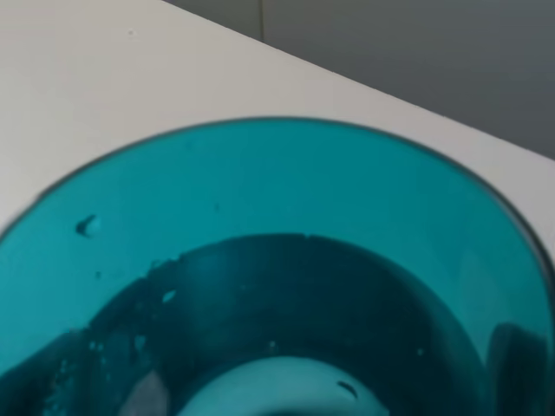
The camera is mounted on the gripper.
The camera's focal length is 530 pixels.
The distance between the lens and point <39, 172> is 26 centimeters.
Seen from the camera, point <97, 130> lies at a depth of 28 centimeters.
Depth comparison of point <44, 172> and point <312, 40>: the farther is point <312, 40>.
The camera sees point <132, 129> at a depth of 28 centimeters.
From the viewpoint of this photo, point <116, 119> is 29 centimeters away.
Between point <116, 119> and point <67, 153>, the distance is 3 centimeters.
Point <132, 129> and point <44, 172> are 5 centimeters apart.
